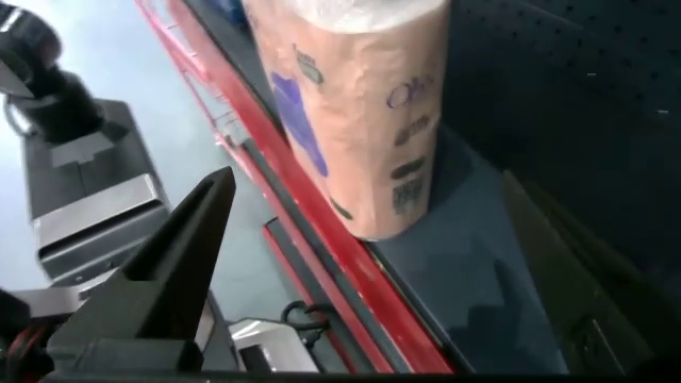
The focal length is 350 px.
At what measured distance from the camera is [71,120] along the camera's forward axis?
44.6 cm

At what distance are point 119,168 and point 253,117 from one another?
0.20m

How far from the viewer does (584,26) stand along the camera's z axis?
1.091 ft

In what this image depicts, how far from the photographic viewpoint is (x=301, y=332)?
100.7 cm

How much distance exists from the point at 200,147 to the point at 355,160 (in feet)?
4.84

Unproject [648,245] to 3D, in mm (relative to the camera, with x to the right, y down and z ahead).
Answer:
(233, 41, 257)

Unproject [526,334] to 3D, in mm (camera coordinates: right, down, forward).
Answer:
(130, 99, 237)

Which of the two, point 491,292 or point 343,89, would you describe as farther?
point 491,292

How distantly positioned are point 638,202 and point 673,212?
0.072 feet

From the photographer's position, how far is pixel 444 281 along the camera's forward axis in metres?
0.26

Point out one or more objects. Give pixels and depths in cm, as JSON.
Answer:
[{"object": "pack", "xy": [362, 106], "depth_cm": 16.8}]

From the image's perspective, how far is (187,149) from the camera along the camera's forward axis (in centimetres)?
153.6

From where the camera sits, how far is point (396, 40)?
0.467 ft

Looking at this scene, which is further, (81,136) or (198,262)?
(81,136)

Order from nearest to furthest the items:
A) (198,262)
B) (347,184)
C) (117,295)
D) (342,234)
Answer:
(117,295) < (198,262) < (347,184) < (342,234)

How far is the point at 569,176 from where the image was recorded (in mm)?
297

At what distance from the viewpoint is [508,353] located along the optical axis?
23.2 centimetres

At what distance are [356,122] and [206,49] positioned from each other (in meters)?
0.39
